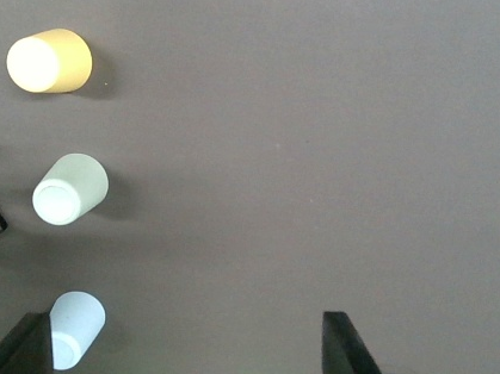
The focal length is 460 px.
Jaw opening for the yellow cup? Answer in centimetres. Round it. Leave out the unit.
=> 7
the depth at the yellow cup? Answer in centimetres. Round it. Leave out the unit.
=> 48
